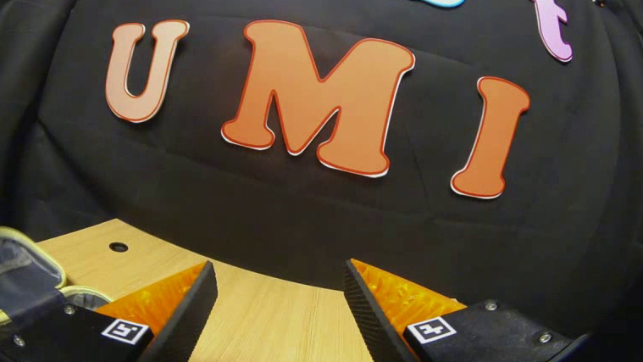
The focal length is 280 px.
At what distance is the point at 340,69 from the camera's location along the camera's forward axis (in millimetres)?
505

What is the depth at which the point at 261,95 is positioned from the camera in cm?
52.6

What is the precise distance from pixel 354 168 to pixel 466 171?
0.25 metres

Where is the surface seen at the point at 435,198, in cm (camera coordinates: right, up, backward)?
(25.2, -5.1, -56.4)

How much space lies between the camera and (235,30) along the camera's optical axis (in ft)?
1.63

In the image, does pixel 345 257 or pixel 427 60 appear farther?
pixel 345 257

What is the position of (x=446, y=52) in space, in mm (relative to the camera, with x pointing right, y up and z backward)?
(284, 296, -482)

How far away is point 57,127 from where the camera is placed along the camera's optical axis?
569 millimetres

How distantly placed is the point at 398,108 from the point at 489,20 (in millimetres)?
365

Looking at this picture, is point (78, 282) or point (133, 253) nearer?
point (78, 282)

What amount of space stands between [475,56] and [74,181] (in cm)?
119.8

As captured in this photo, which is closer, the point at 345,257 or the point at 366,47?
the point at 366,47

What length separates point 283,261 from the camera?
25.55 inches

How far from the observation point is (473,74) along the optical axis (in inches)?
19.18

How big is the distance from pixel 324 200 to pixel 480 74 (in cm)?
47.2

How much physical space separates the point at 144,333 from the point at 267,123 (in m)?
0.52

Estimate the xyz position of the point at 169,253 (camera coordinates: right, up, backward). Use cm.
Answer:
(-39.7, -23.7, -63.2)

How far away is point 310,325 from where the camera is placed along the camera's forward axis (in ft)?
1.73

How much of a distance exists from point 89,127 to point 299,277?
767 mm

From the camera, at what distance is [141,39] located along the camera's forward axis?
508 millimetres

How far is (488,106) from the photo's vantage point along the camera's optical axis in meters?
0.50
